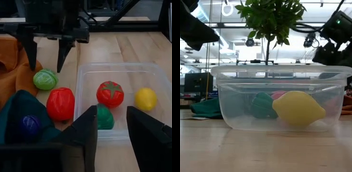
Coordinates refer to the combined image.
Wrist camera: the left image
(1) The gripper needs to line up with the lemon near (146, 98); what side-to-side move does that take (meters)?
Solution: Compared with the fingertips, the lemon near (146, 98) sits off to the side by 0.080 meters to the right.
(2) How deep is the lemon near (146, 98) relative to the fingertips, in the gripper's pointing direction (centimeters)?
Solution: Along the tool axis, the lemon near (146, 98) sits beyond the tool tip by 17.1 centimeters.
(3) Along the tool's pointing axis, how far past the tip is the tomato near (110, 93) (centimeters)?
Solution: Depth-wise, along the approach, the tomato near (110, 93) lies in front of the fingers by 16.9 centimeters.
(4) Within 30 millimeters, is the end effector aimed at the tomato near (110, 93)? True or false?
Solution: False.
